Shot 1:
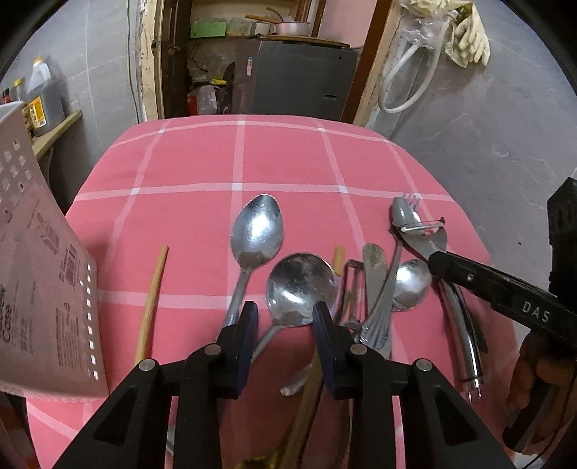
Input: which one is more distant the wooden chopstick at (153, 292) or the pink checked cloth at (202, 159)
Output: The pink checked cloth
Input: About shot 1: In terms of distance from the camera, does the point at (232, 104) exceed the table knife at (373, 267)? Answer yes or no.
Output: Yes
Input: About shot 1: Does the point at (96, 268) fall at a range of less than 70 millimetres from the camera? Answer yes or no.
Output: No
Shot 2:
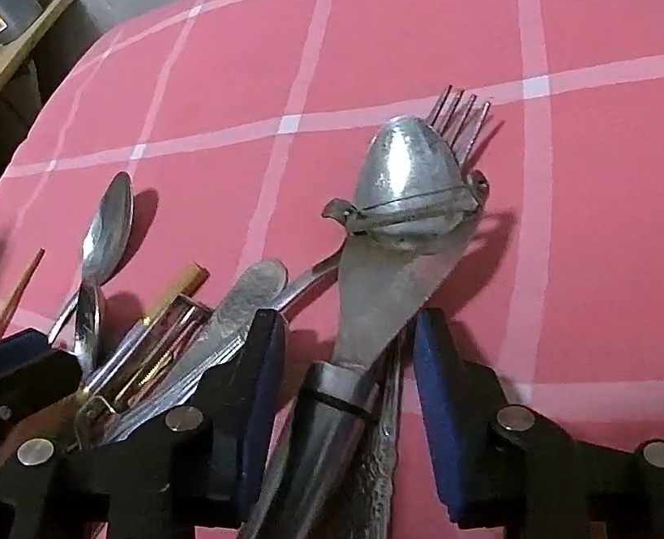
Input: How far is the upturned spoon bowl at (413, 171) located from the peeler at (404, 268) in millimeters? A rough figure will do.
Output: 29 millimetres
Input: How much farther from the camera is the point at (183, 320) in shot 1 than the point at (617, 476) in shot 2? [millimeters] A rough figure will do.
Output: 55 millimetres
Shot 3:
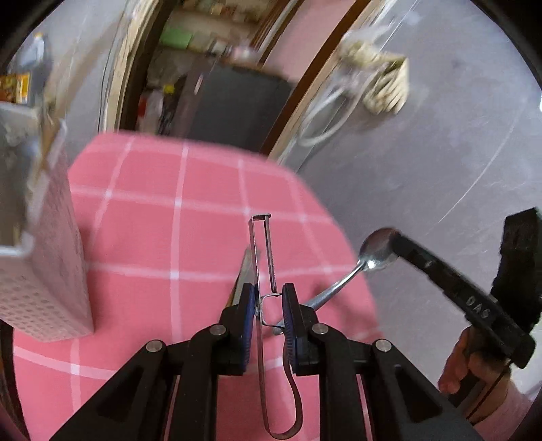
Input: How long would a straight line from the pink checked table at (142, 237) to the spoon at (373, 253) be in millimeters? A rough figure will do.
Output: 245 millimetres
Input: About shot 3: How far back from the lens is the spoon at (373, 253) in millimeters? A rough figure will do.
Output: 181 millimetres
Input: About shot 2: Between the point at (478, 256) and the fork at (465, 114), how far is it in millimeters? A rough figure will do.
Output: 53 millimetres
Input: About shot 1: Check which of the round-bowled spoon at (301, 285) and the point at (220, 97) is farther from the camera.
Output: The point at (220, 97)
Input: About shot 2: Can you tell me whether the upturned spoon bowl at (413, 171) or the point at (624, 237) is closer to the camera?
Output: The point at (624, 237)
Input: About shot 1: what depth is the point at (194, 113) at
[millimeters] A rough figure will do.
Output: 1158 millimetres
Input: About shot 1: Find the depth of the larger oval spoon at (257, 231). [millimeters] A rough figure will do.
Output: 147 millimetres
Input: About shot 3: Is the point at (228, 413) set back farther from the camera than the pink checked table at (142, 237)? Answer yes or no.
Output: No
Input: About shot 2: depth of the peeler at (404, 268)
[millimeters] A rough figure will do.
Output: 126 millimetres
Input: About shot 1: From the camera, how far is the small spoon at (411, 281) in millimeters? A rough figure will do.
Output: 143 millimetres
